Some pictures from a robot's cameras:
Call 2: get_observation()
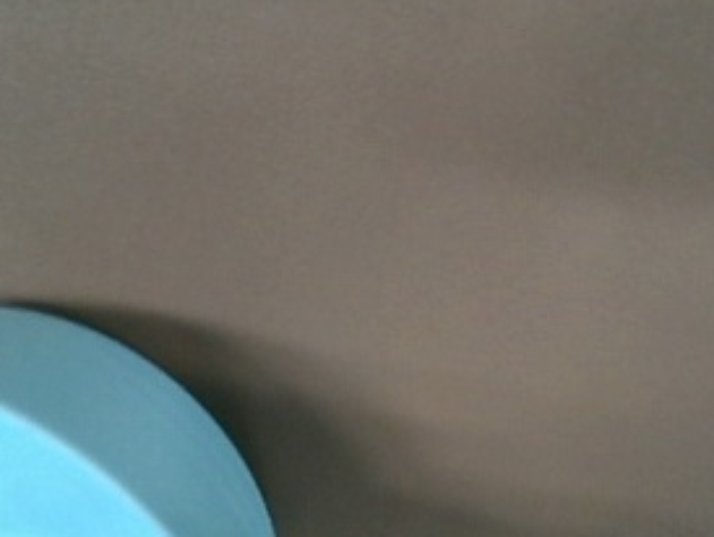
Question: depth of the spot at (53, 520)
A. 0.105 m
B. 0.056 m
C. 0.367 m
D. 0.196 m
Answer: D. 0.196 m

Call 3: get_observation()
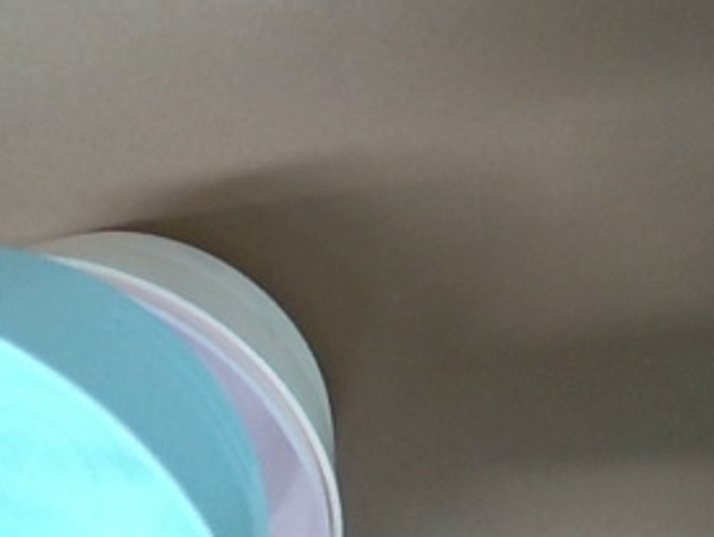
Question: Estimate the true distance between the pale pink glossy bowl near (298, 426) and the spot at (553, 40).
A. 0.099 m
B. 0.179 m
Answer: A. 0.099 m

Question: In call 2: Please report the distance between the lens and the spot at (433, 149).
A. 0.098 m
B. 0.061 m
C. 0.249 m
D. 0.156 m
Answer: D. 0.156 m

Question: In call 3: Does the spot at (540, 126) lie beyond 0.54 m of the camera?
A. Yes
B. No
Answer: B. No

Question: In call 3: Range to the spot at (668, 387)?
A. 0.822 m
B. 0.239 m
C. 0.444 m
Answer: B. 0.239 m

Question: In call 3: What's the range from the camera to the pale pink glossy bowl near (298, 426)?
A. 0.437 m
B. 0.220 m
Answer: B. 0.220 m

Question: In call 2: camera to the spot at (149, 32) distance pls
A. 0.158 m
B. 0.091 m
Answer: A. 0.158 m

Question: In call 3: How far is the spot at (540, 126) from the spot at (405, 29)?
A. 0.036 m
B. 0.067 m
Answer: A. 0.036 m

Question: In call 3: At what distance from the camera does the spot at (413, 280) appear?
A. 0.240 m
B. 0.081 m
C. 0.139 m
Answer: A. 0.240 m

